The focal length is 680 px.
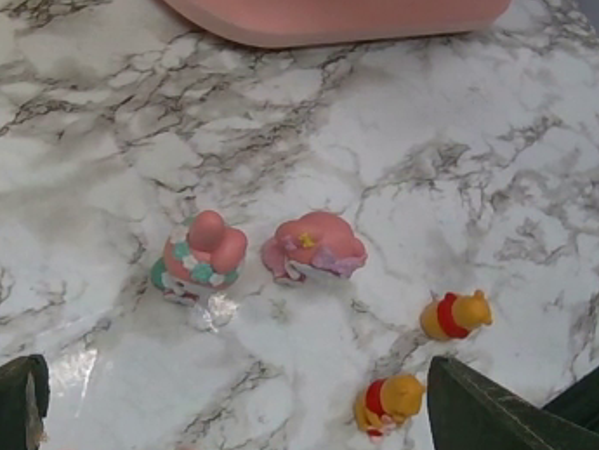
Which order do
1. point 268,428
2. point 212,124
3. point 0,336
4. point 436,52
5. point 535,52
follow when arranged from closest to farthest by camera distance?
point 0,336 → point 268,428 → point 212,124 → point 436,52 → point 535,52

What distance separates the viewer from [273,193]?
460mm

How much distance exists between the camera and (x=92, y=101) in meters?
0.419

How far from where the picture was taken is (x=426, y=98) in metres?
0.583

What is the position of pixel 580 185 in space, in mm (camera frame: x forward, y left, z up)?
(644, -258, 36)

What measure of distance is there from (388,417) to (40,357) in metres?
0.201

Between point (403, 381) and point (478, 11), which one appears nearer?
point (403, 381)

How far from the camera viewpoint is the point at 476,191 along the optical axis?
0.565 metres

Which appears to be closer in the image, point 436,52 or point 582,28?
point 436,52

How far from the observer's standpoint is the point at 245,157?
461mm

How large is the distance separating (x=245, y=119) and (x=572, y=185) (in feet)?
1.086

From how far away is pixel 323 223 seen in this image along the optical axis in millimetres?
400

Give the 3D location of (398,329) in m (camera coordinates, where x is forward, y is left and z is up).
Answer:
(0.464, -0.067, -0.072)

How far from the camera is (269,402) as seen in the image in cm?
39.2

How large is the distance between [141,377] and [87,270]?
0.067 metres

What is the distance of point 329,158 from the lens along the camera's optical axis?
498 millimetres

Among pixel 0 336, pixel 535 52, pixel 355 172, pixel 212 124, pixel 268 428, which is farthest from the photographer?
pixel 535 52

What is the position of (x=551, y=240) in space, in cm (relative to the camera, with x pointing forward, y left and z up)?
(58.9, -21.3, -1.4)

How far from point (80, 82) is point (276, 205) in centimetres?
14.6

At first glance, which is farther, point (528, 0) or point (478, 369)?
point (528, 0)

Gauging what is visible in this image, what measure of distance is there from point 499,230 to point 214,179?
24.9 cm

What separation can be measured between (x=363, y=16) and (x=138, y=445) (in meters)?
0.363

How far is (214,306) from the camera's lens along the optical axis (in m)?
0.401
